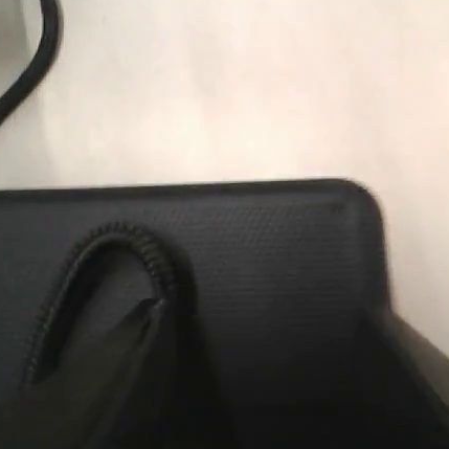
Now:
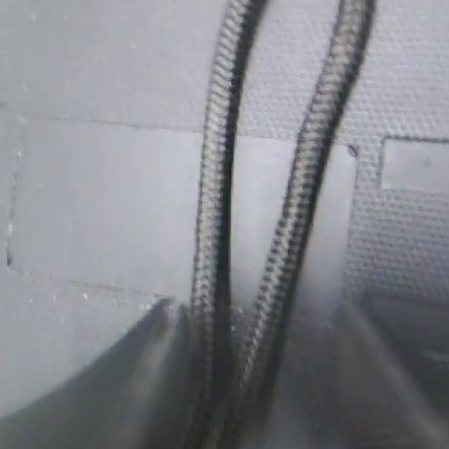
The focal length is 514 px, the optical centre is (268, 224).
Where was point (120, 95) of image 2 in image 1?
out of view
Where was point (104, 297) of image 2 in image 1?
out of view
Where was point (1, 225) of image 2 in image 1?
out of view
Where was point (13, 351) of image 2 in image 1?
out of view
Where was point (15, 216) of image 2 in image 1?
out of view
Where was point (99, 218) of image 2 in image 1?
out of view
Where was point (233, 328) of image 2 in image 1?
out of view
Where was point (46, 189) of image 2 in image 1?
out of view
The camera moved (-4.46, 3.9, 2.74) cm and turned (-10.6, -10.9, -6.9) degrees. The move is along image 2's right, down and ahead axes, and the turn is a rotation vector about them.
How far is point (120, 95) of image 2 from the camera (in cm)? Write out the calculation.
In image 1: out of view, so can't triangulate
Depth ~ 14.4 cm
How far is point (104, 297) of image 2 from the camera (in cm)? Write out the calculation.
In image 1: out of view, so can't triangulate
Depth ~ 14.6 cm
